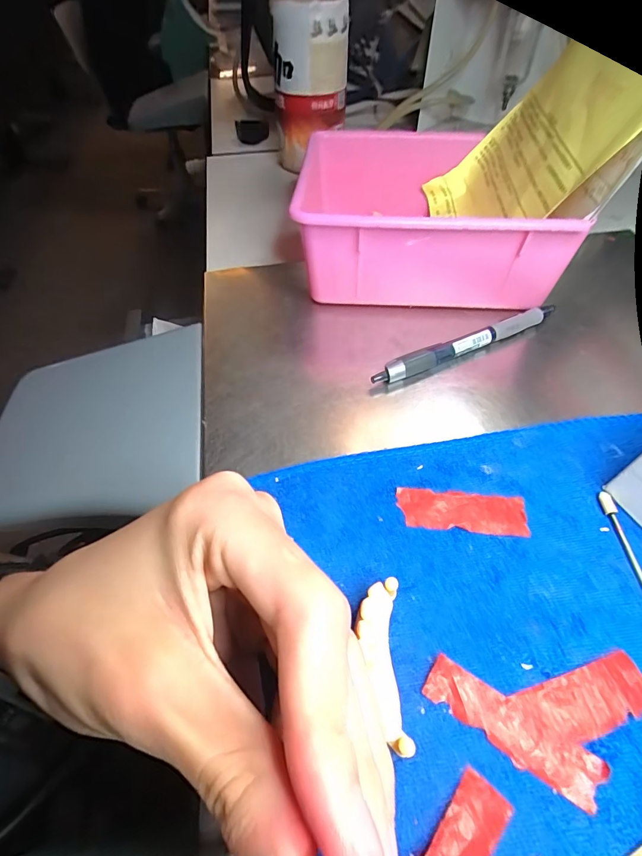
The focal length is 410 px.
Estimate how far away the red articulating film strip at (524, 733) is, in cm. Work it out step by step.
Edges: (431, 668), (606, 781)
Real size across the view ≈ 7.2 cm
Apparent size = √((606 − 431)² + (781 − 668)²) = 208 px
Depth = focal length × real size ÷ apparent size = 410 × 7.2 ÷ 208 = 14.2 cm
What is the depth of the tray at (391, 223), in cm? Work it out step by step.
Edges: (289, 210), (596, 219)
Real size across the view ≈ 22.7 cm
Apparent size = √((596 − 289)² + (219 − 210)²) = 307 px
Depth = focal length × real size ÷ apparent size = 410 × 22.7 ÷ 307 = 30.3 cm
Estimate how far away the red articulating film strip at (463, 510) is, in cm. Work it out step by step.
Edges: (397, 506), (527, 518)
Real size across the view ≈ 6.1 cm
Apparent size = √((527 − 397)² + (518 − 506)²) = 131 px
Depth = focal length × real size ÷ apparent size = 410 × 6.1 ÷ 131 = 19.1 cm
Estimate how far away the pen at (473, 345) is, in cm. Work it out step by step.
Edges: (370, 379), (552, 312)
Real size across the view ≈ 12.1 cm
Apparent size = √((552 − 370)² + (379 − 312)²) = 194 px
Depth = focal length × real size ÷ apparent size = 410 × 12.1 ÷ 194 = 25.6 cm
